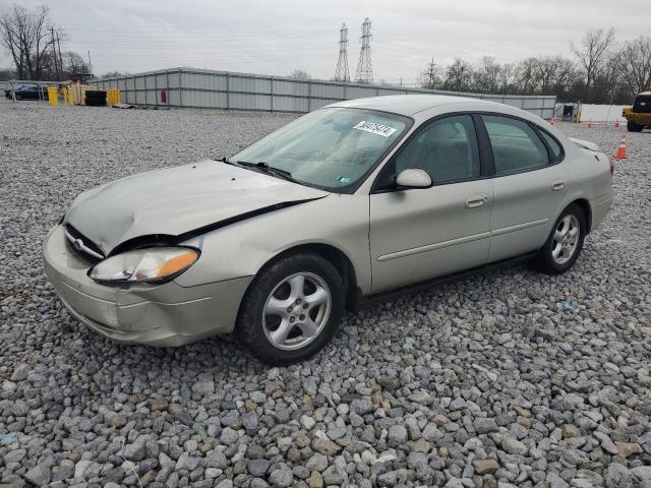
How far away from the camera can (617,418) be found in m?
2.71

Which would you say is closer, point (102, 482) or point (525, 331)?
point (102, 482)

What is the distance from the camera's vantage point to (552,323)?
3746mm

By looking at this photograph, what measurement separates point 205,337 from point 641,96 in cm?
2754

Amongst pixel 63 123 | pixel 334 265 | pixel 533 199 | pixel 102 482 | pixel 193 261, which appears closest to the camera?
pixel 102 482

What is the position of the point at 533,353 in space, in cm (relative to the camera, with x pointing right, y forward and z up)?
(135, 335, -71)

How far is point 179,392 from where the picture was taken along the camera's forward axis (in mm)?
2795

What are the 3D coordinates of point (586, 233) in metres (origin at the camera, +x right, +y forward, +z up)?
(2.44, 4.82, 0.10)

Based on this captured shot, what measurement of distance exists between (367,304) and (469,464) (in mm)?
1207

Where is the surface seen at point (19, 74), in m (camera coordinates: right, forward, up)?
(-41.66, 70.31, 23.08)

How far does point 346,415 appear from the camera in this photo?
8.80 ft

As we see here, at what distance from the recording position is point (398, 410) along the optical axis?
272 centimetres

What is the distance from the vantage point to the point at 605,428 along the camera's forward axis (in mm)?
2627

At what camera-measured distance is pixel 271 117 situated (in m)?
26.9

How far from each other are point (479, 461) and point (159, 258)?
1816 millimetres

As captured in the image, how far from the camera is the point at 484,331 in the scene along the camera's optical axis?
3.61 meters

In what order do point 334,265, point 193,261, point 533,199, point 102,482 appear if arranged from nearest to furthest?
point 102,482 < point 193,261 < point 334,265 < point 533,199

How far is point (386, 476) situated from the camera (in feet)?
7.42

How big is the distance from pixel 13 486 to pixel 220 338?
55.3 inches

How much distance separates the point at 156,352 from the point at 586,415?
246 cm

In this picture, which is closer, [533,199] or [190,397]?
[190,397]

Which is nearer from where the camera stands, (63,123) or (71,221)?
(71,221)

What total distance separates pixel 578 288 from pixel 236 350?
3.00 meters
